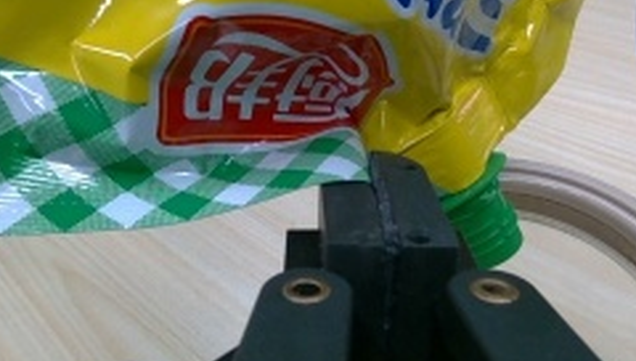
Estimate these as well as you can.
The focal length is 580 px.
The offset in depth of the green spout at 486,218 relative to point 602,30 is -30 centimeters.
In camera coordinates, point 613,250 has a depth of 14 centimeters.
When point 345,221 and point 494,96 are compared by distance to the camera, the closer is point 345,221.
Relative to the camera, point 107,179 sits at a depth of 11 centimeters.
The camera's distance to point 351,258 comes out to 8 centimeters.
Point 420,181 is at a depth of 9 centimeters.
